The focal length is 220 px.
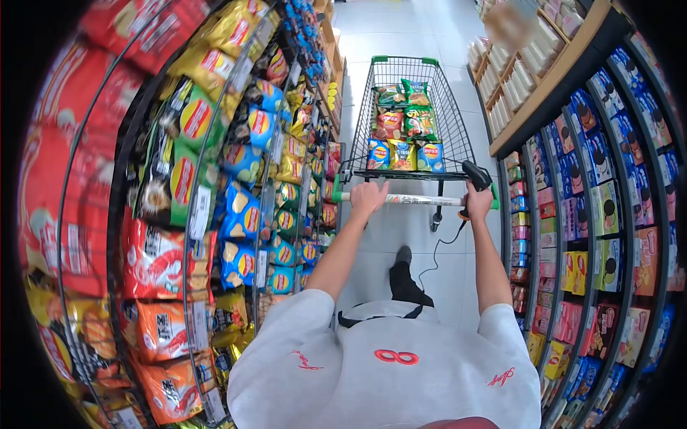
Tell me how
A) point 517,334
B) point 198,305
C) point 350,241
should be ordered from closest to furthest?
point 517,334 → point 198,305 → point 350,241

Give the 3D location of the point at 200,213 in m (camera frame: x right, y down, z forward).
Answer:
(-0.284, -0.005, 0.328)

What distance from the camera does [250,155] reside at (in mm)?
637

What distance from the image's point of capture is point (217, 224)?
0.49m

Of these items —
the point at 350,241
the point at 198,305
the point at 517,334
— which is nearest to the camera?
the point at 517,334

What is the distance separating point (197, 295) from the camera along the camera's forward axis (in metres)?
0.33

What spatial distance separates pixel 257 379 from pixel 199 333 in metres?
0.24

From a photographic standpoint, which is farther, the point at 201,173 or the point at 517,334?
the point at 201,173

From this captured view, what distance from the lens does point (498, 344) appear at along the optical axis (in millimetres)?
256

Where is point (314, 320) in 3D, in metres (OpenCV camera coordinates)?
(-0.066, 0.166, 0.319)

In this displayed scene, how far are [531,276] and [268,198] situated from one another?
1.52 meters

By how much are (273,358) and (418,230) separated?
144.6cm

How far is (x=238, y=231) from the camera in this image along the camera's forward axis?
1.653ft

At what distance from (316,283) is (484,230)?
1.397ft

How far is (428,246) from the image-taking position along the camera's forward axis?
5.087ft

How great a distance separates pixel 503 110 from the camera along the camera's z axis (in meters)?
1.26

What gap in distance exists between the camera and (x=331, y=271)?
0.45m

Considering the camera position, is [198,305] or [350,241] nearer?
[198,305]

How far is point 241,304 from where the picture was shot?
1.925 feet

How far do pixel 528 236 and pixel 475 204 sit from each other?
1.16 m

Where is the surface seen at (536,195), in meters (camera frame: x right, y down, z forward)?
(1.161, -0.136, 1.067)

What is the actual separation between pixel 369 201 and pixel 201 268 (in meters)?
0.44
